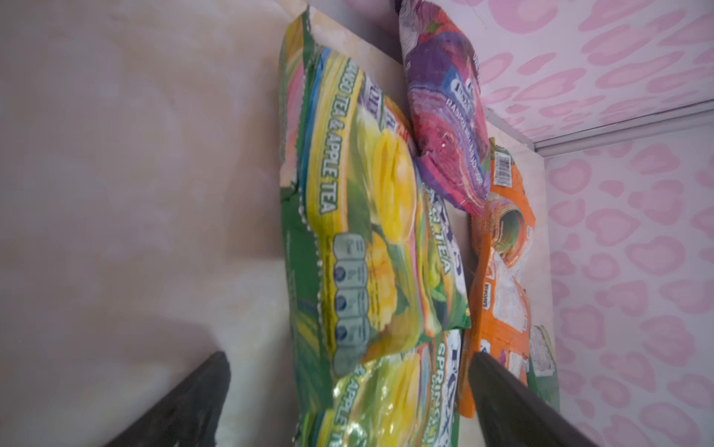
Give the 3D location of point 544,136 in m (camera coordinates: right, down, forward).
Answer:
(0.418, -0.172, 0.532)

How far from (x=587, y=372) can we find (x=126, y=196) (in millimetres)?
833

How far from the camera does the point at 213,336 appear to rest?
0.097 meters

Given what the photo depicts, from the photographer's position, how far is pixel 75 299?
73 millimetres

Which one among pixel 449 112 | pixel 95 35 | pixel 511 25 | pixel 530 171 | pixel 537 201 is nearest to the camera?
pixel 95 35

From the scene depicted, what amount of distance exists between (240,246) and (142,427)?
5.9 centimetres

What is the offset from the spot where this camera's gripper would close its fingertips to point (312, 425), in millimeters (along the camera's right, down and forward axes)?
(-15, 24, 3)

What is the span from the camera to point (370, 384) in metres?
0.112

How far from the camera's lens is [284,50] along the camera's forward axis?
0.347 ft

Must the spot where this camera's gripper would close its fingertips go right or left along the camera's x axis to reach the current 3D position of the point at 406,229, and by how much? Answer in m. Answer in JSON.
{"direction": "right", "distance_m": 0.027}

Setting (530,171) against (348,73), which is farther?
(530,171)

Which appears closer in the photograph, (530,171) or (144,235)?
(144,235)

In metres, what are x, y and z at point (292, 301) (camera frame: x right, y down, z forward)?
(-0.018, 0.024, 0.080)

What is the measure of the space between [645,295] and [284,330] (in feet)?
2.364

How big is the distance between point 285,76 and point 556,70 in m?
0.349

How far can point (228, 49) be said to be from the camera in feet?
0.347

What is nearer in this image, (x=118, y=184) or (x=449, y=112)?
(x=118, y=184)

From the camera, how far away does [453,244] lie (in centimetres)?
16.2

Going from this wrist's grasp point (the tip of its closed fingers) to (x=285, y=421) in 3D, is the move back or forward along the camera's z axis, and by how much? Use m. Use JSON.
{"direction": "forward", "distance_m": 0.021}

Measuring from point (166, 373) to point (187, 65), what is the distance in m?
0.105

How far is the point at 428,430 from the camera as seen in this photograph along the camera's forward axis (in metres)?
0.147

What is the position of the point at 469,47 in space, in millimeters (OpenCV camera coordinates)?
(80, -109, 165)

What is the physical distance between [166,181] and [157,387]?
0.066 m

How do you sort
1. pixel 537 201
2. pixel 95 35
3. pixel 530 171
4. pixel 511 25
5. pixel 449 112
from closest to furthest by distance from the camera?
pixel 95 35 → pixel 449 112 → pixel 511 25 → pixel 530 171 → pixel 537 201

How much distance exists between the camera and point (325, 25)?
0.142m

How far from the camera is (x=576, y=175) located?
0.550 meters

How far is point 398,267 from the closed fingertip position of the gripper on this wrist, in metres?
0.041
